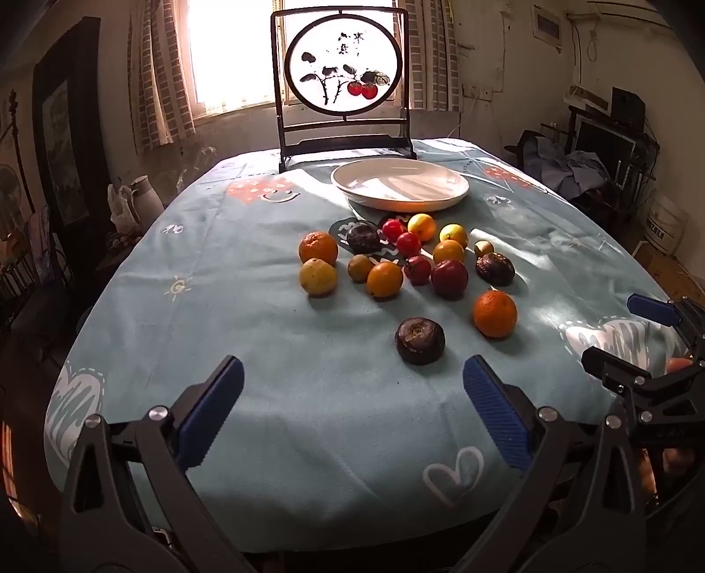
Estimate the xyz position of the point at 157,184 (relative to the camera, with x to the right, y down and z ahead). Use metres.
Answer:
(-1.078, -0.529, 1.145)

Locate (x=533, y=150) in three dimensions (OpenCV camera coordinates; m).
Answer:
(0.904, -0.647, 1.016)

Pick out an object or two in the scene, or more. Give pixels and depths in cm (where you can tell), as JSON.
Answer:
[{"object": "framed screen", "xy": [342, 66], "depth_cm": 53.7}, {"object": "fruits", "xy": [410, 260], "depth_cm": 28.0}, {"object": "white plate", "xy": [458, 187]}, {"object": "dark wrinkled fruit", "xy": [420, 340], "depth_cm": 20.8}]

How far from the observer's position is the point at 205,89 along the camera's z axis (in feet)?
3.228

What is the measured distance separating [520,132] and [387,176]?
4.319 ft

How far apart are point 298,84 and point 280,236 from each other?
0.494m

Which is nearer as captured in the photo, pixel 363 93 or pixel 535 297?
pixel 535 297

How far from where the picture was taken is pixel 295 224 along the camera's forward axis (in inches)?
15.86

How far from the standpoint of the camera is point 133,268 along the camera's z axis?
324 mm

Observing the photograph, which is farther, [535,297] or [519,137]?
[519,137]

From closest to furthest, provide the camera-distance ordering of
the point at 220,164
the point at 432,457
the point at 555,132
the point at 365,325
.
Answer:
the point at 432,457 < the point at 365,325 < the point at 220,164 < the point at 555,132

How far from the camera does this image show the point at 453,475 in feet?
0.425

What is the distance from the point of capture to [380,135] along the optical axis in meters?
0.674

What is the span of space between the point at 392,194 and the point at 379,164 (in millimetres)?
137

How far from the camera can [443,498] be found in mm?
120

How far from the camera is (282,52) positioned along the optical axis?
1.753 ft

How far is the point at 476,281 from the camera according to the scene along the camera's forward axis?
0.288 metres

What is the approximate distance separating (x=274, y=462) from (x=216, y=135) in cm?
140.7
